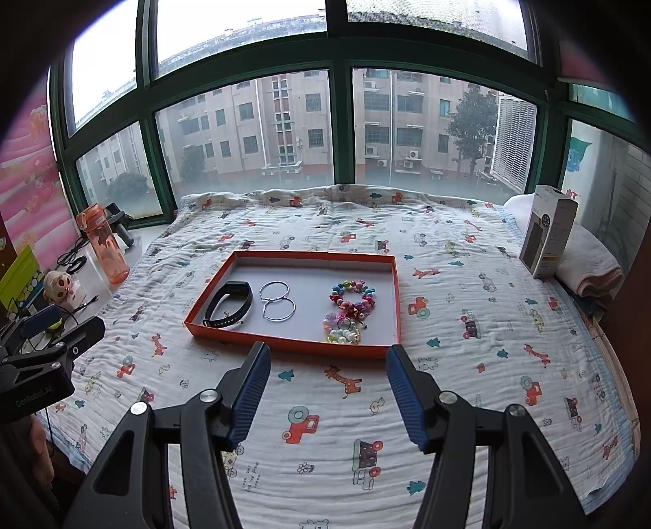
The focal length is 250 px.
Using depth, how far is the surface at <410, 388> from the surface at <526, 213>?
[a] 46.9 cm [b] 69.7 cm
b
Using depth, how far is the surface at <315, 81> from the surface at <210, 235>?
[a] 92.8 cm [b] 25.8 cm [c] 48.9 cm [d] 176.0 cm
c
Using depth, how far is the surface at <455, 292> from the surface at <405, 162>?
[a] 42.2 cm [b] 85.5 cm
a
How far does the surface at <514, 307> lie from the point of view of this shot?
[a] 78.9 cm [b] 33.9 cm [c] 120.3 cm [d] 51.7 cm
b
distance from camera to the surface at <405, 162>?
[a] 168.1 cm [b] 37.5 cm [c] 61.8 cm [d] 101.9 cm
c
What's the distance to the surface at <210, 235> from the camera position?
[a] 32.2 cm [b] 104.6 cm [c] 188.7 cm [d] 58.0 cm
d
